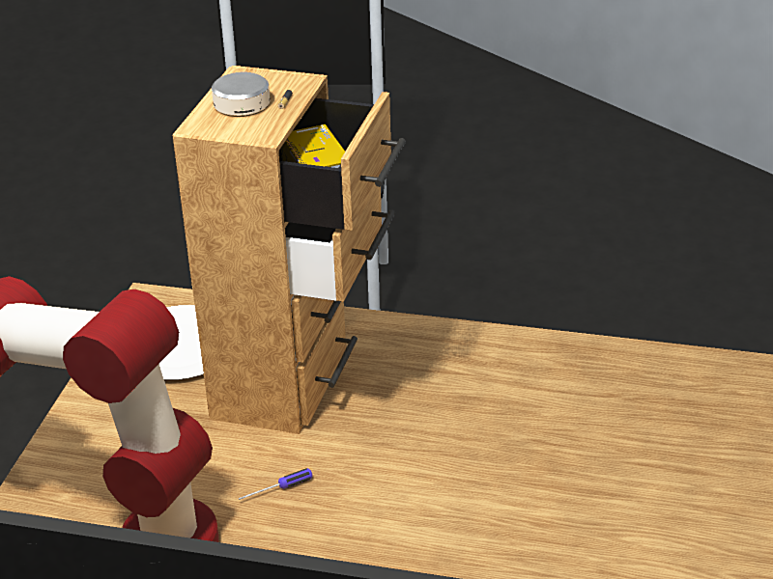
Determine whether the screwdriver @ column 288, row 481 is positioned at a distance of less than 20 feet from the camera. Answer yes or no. yes
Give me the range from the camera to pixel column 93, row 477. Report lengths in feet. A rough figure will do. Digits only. 7
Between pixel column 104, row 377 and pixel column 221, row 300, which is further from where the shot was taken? pixel column 221, row 300
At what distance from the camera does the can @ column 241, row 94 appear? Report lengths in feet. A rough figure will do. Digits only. 7
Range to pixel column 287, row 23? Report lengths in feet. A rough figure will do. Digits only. 12
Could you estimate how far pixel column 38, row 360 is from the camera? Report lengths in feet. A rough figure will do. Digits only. 6
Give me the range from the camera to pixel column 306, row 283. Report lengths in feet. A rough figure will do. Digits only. 7
